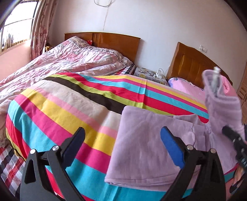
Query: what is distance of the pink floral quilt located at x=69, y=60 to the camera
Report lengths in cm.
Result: 102.7 cm
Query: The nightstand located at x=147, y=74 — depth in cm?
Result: 131.1 cm
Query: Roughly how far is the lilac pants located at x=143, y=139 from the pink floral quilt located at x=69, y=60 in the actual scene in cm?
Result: 127.9 cm
